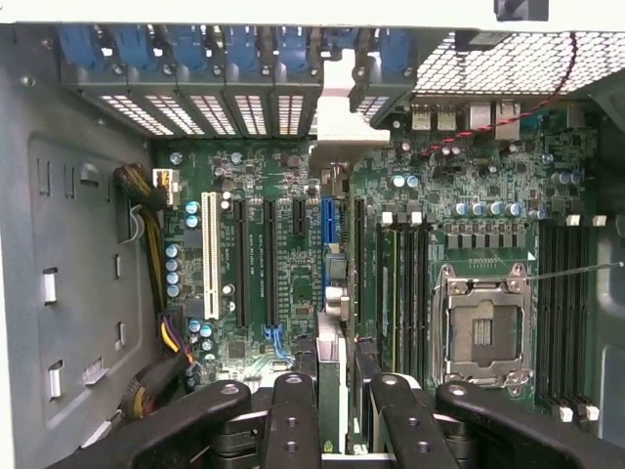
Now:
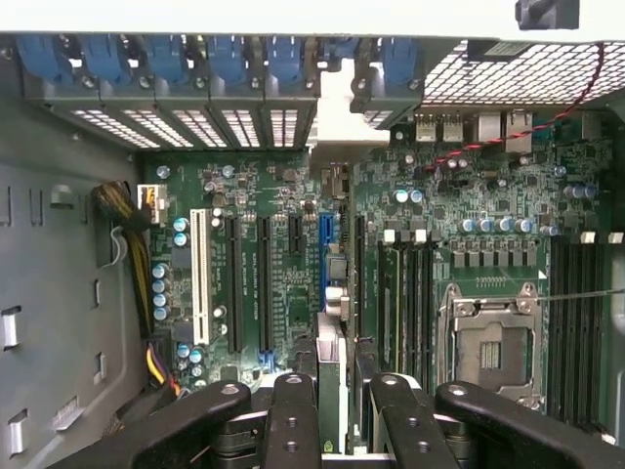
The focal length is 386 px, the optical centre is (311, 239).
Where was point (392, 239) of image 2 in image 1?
[389, 221]
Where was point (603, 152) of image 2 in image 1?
[588, 141]
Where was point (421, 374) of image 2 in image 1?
[417, 350]
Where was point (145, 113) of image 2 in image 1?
[165, 99]
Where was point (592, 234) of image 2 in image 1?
[577, 216]
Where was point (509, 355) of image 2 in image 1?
[500, 331]
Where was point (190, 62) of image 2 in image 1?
[209, 51]
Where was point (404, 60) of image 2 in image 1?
[399, 49]
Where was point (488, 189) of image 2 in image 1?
[480, 175]
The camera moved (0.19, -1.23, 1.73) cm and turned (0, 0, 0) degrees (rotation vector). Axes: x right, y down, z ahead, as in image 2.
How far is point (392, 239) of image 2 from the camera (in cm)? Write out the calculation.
Same point in image 1: (389, 221)
Lens distortion: small
With the camera's turn undone = (389, 221) rotated by (0, 0, 0) degrees = (389, 221)
Disparity in y = 221 - 239 = -18 px
Pixels from centre = 221 - 239 = -18 px
Depth = (focal length * move down - pixels from centre * move ahead) / disparity = (386 * (-1.23) - (-18) * 1.73) / (-18) = (-474.78 - (-31.14)) / (-18) = -443.64 / (-18) = 24.6 cm
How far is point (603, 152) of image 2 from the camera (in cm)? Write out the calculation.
Same point in image 1: (588, 141)
Lens distortion: small
With the camera's turn undone = (588, 141) rotated by (0, 0, 0) degrees = (588, 141)
Disparity in x = 588 - 603 = -15 px
Pixels from centre = 588 - 311 = 277 px
Depth = (focal length * move right - pixels from centre * move ahead) / disparity = (386 * 0.19 - 277 * 1.73) / (-15) = (73.34 - 479.21) / (-15) = -405.87 / (-15) = 27.1 cm
